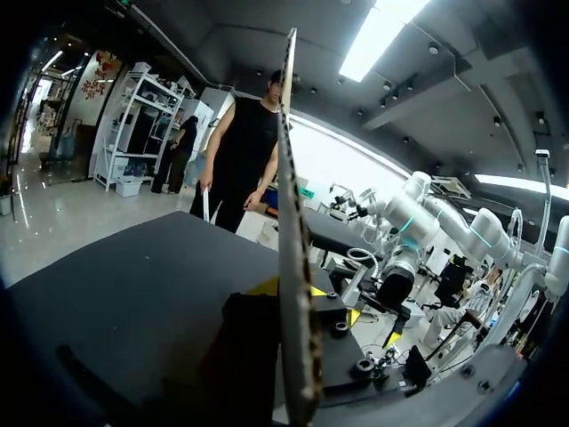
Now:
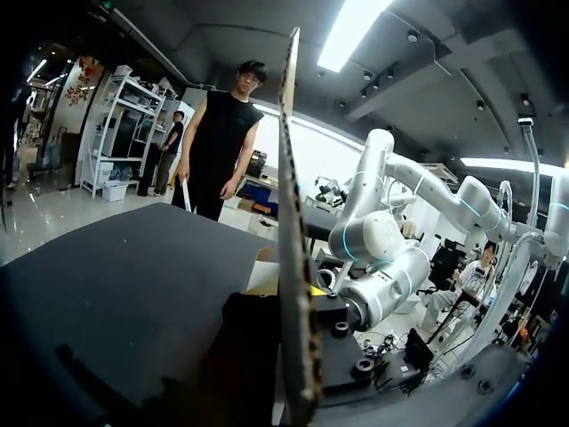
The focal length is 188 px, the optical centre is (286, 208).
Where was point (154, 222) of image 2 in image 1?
[174, 235]
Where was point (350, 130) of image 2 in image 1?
[367, 139]
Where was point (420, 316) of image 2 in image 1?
[423, 331]
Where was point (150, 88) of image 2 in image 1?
[169, 86]
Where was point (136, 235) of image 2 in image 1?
[157, 250]
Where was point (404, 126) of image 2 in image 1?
[421, 138]
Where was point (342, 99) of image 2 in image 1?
[361, 107]
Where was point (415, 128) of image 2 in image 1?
[432, 141]
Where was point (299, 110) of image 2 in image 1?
[317, 116]
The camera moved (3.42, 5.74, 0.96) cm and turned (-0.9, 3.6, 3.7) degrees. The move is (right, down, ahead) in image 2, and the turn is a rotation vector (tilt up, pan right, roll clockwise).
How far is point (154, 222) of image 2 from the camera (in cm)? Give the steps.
Same point in image 1: (174, 235)
Lens distortion: too large to triangulate
Depth by eye ≈ 48.1 cm
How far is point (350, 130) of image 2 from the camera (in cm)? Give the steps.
Same point in image 1: (367, 139)
Lens distortion: too large to triangulate
Depth by eye ≈ 445.8 cm
